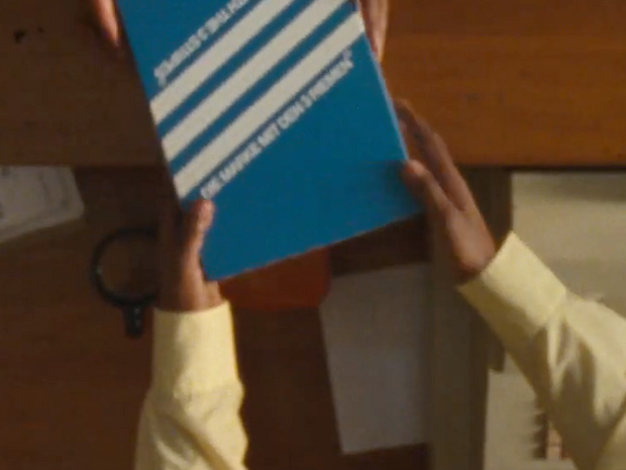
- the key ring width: 3 inches
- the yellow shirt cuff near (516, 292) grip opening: 3 inches
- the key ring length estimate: 5 inches
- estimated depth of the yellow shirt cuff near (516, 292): 46 inches
